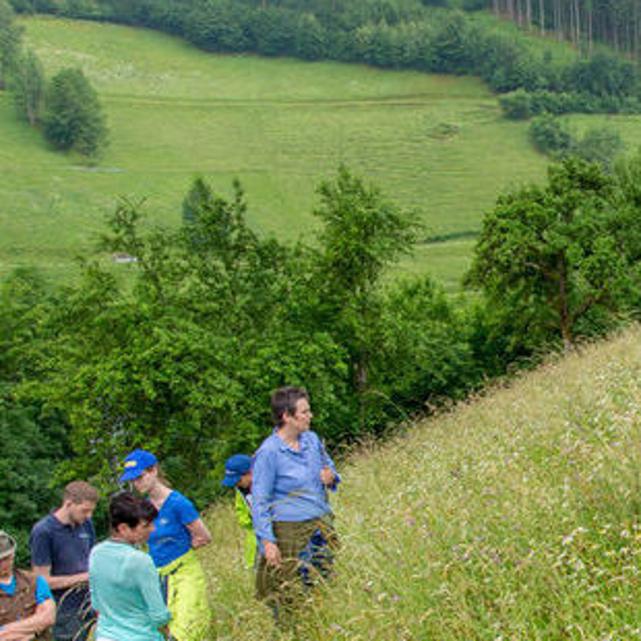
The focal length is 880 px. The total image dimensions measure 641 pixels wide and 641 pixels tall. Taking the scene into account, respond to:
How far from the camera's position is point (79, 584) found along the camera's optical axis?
23.7ft

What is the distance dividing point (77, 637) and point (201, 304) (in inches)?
975

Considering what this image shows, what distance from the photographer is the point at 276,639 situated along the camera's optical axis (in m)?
5.37

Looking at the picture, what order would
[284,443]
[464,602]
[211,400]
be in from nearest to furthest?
1. [464,602]
2. [284,443]
3. [211,400]

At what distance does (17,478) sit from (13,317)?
10579mm

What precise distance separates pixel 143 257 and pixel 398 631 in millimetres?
28894

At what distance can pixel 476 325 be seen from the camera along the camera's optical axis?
46.4 meters

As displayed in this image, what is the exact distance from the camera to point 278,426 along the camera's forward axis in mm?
6789

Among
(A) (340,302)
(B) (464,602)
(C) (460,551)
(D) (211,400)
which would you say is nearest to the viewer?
(B) (464,602)

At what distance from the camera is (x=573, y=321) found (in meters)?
37.1

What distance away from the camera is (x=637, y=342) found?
485 inches

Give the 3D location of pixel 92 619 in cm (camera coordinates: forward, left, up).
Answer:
(741, 197, -256)

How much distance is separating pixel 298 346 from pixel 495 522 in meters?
26.9

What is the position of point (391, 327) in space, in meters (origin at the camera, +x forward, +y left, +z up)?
(35.03, -2.83, -0.33)

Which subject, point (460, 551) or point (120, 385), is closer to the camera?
point (460, 551)

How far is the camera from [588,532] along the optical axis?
15.8 ft

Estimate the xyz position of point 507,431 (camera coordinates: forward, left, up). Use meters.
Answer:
(8.97, -1.93, -1.14)

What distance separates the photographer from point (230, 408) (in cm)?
2924

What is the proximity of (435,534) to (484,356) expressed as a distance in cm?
4164

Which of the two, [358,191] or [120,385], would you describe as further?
[358,191]

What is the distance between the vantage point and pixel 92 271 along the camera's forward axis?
31.8m

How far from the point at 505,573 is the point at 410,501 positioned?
2.24m

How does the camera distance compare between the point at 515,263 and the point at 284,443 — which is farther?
the point at 515,263
